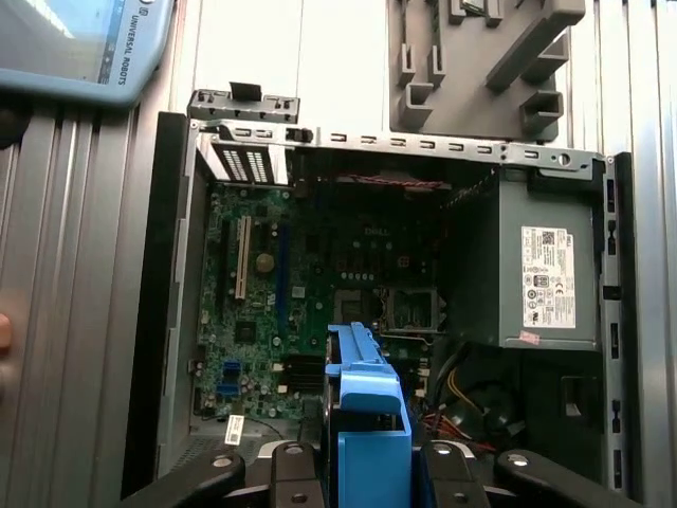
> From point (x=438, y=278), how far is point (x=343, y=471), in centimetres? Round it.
Best guess: 36 centimetres.
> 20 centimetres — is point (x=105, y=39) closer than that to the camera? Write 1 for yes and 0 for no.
0
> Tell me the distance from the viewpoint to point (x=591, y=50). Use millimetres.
Its depth is about 530 millimetres.
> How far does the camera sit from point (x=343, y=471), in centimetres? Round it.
Looks like 11 centimetres.
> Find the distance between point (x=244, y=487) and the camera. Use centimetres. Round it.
It's roughly 10 centimetres from the lens.
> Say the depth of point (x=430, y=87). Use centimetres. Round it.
It's about 46 centimetres away.
